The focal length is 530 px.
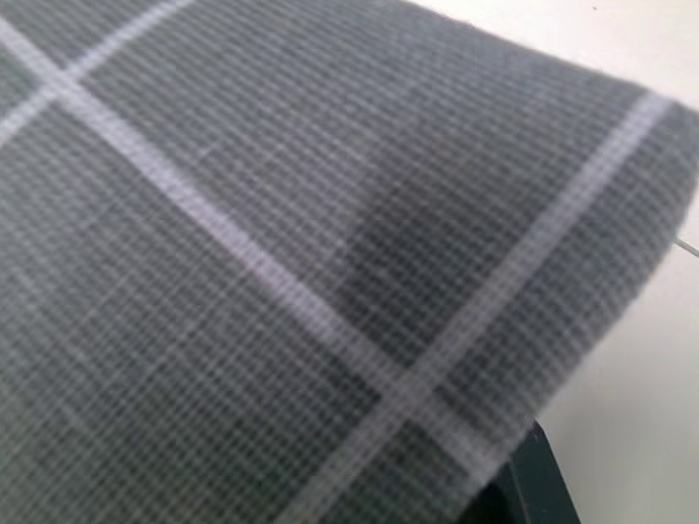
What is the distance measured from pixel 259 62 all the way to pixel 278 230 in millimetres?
20

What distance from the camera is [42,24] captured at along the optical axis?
0.210 ft

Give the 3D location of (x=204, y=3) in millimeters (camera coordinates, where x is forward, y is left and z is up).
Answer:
(64, 17, 31)

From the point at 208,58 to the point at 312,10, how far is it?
0.01 meters

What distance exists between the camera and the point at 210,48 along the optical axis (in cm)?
6.2

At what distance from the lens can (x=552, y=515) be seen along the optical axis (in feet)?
0.20

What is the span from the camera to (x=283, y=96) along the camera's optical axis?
59mm

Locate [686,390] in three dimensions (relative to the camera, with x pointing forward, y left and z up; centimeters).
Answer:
(11.9, -7.7, -2.9)

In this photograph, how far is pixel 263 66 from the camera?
60mm

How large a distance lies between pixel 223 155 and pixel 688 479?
0.11 meters

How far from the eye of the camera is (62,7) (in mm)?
65

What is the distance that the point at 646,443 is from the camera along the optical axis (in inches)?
4.26

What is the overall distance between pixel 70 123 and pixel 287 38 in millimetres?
27

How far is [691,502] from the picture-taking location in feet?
0.34

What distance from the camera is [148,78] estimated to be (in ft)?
0.20

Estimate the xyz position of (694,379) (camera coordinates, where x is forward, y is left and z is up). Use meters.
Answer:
(0.121, -0.080, -0.027)

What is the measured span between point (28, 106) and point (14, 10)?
0.047 feet

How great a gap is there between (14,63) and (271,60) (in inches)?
1.23
